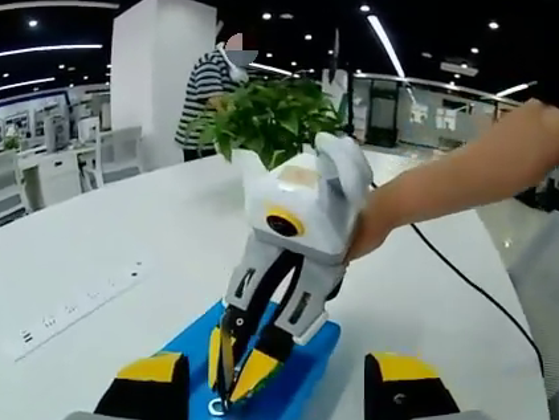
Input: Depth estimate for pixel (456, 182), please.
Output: Roughly 8.5 in.
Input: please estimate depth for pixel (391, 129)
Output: Roughly 208.4 in.
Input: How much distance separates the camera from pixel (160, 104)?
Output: Roughly 111.0 in.
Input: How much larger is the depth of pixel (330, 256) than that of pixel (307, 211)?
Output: Roughly 1.0 in.
